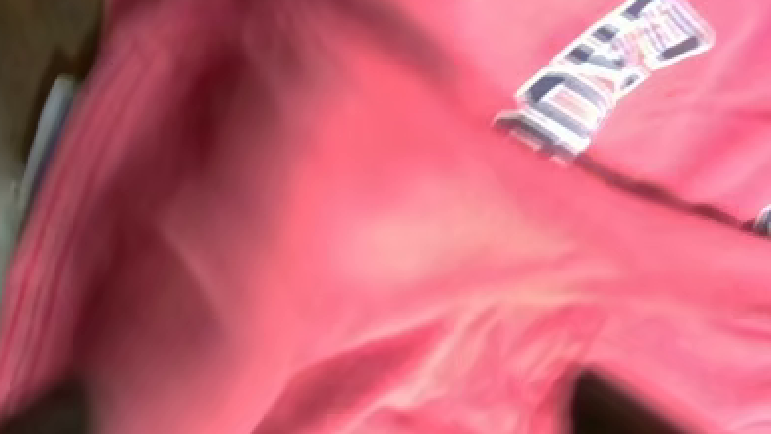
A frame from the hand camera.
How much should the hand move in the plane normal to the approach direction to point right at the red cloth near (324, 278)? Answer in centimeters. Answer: Shift 0.2 centimeters left and 3.9 centimeters down.
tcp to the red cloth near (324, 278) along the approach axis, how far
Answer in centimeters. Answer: Looks like 8.4 centimeters.
